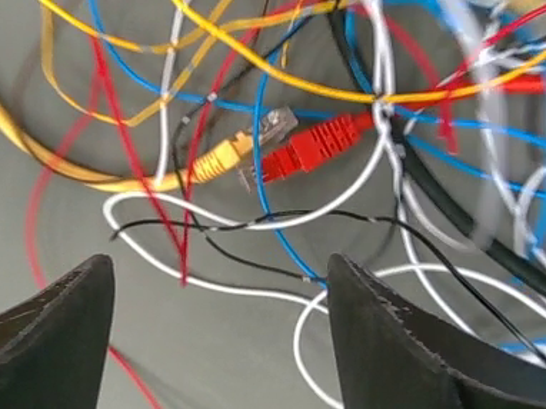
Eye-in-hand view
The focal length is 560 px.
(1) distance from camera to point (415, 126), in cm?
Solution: That's 18.8 centimeters.
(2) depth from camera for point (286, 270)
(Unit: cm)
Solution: It's about 21.6 centimeters away.
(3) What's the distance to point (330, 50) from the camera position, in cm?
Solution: It's roughly 19.3 centimeters from the lens.
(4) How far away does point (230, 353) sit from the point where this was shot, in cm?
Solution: Close to 23.0 centimeters.
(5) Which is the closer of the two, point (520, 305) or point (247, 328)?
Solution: Point (520, 305).
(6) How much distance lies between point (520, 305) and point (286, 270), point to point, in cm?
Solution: About 8.2 centimeters.
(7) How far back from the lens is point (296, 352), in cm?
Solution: About 22.2 centimeters from the camera.
